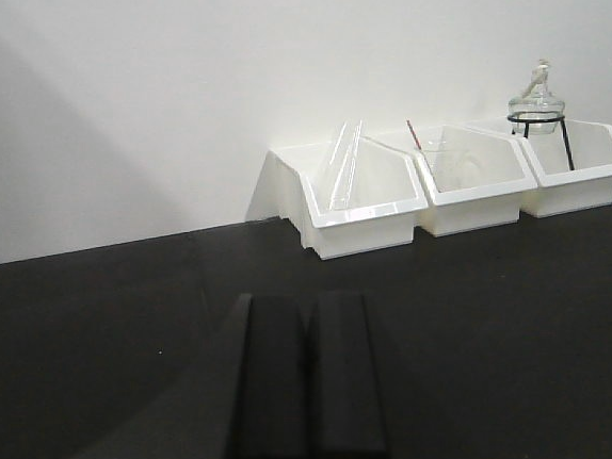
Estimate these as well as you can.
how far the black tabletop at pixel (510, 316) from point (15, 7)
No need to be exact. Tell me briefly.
The distance is about 69 cm.
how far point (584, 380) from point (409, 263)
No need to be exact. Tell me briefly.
The distance is about 25 cm.
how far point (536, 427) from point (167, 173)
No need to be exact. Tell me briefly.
The distance is about 59 cm.
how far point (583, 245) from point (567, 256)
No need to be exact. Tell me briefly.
The distance is about 4 cm.
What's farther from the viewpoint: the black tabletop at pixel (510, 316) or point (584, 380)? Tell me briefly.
The black tabletop at pixel (510, 316) is further.
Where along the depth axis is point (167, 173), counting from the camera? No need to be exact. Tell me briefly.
Somewhere near 78 cm.
